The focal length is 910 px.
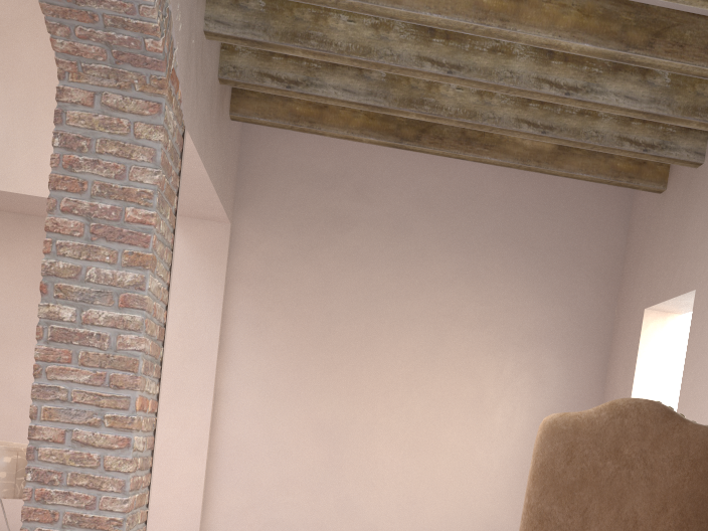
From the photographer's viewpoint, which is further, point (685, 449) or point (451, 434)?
point (451, 434)

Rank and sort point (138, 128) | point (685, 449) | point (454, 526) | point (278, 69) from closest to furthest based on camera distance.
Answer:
1. point (685, 449)
2. point (138, 128)
3. point (278, 69)
4. point (454, 526)

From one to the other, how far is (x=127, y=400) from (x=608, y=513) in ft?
7.13

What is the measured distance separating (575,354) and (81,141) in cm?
349

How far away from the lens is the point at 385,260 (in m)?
6.09

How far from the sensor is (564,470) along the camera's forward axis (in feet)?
6.84

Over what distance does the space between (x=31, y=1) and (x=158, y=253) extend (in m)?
3.05

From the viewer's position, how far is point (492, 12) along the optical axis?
3.98 m

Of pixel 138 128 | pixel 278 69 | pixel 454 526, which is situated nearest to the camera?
pixel 138 128

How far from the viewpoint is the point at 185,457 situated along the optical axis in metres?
5.76

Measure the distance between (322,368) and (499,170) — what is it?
170 cm

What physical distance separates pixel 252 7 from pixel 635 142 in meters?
2.01

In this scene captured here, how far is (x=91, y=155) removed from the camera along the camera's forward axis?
376 cm

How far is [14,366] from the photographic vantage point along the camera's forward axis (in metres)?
6.58

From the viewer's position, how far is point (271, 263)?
239 inches

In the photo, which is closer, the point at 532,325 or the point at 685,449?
the point at 685,449

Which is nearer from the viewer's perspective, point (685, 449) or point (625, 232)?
point (685, 449)

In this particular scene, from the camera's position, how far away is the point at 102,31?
3637 mm

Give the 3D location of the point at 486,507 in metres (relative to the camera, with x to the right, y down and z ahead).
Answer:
(0.86, 1.54, 5.84)

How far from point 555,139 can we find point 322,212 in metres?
1.67

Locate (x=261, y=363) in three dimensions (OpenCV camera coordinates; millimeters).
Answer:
(-590, 612, 5956)

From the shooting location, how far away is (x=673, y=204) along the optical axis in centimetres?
539

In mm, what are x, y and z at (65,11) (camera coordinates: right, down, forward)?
(-967, -813, 3585)
